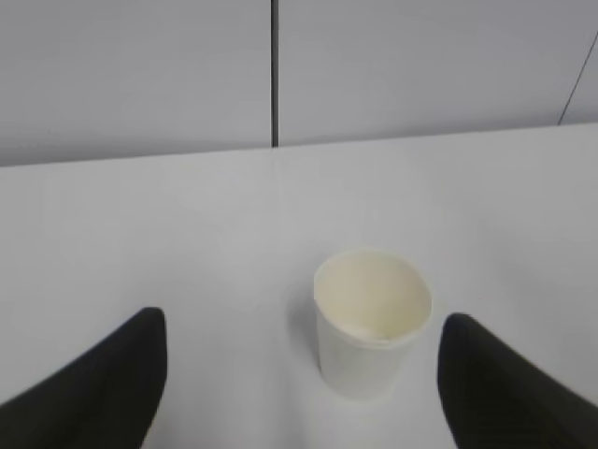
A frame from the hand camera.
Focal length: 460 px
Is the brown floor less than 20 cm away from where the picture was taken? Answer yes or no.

I can't tell, because I don't see any brown floor.

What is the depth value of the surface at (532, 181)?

approx. 50.7 cm

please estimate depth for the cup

approx. 32.9 cm

